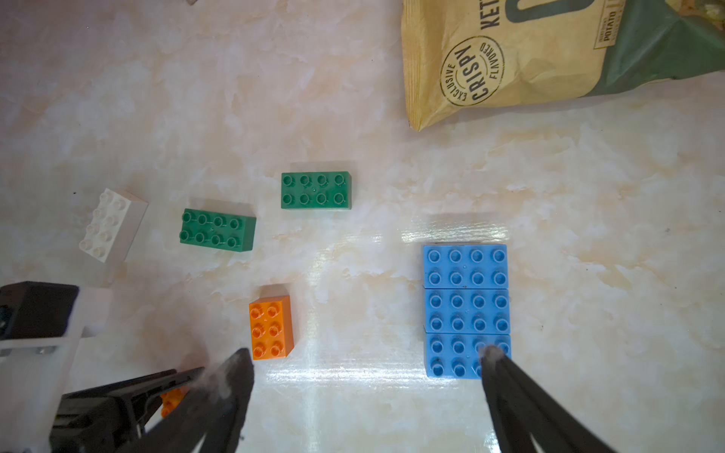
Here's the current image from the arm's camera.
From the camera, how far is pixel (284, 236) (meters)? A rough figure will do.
Roughly 0.26 m.

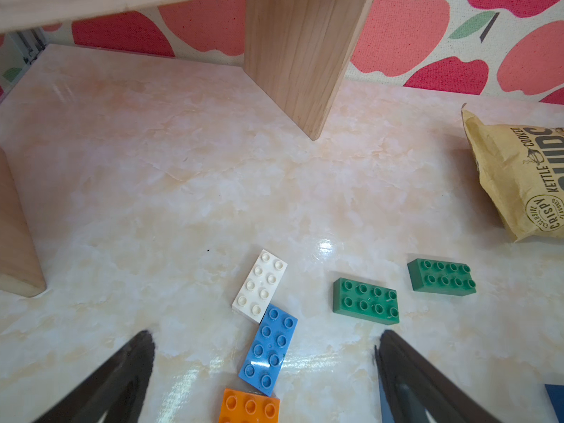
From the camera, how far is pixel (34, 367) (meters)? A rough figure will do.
Roughly 0.19 m.

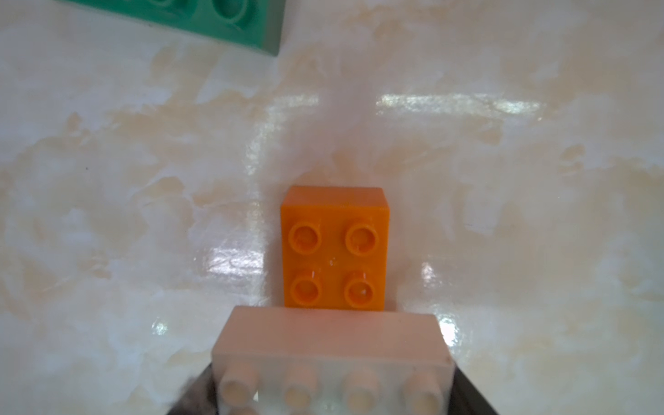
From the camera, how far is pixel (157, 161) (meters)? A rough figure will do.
Roughly 0.11 m.

